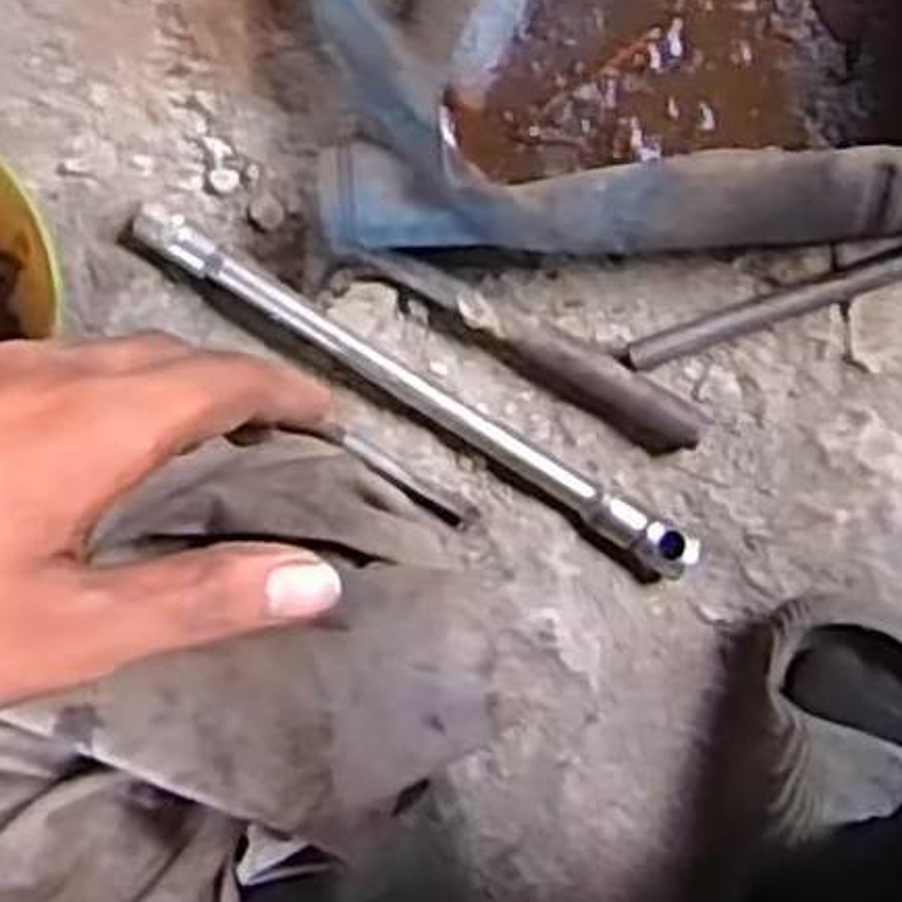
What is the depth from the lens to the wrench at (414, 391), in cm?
67.4
